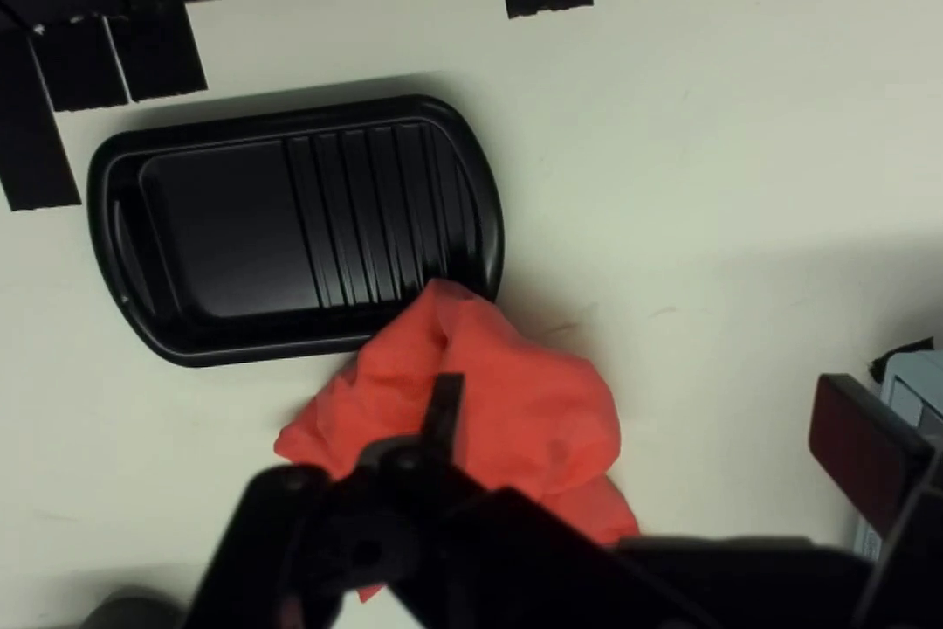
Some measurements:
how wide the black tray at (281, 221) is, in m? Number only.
0.152
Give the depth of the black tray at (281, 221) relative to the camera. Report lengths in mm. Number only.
421
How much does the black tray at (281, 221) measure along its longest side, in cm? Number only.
25.7
